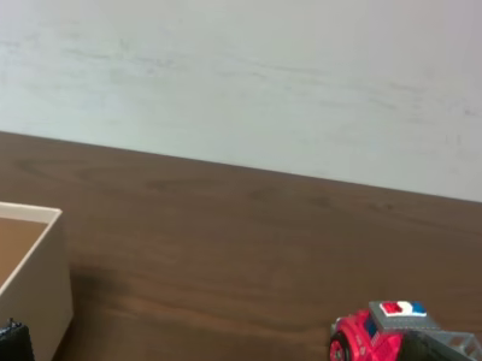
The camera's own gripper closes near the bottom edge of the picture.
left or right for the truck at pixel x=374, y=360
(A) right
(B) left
A
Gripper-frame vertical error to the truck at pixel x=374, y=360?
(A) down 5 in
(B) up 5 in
A
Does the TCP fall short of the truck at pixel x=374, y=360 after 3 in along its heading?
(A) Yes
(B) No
A
